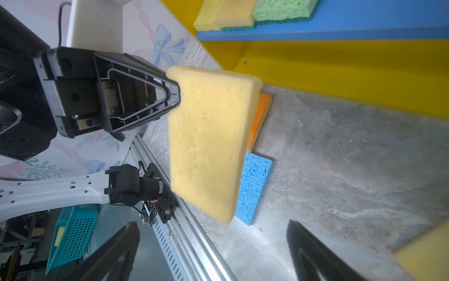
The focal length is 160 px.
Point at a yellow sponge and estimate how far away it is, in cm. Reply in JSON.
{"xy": [211, 119], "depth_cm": 11.0}
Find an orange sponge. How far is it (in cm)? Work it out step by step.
Position in the image: (264, 103)
Edges: (251, 151), (266, 94)
Size in the image = √((266 - 251)² + (151 - 94)²) = 59 px
Real size ≈ 11.4 cm
Distance = focal length · real size / size in the image = 160 · 11.4 / 59 = 30.9 cm
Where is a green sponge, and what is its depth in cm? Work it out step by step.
Position in the image: (272, 11)
Edges: (253, 12), (314, 12)
Size in the image = 314 - 253 = 61 px
Real size ≈ 7.0 cm
Distance = focal length · real size / size in the image = 160 · 7.0 / 61 = 18.4 cm
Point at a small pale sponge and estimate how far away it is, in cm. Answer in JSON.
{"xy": [234, 16], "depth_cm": 21.8}
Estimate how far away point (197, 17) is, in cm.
29.6
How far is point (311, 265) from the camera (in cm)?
7.6
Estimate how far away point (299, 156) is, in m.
0.28
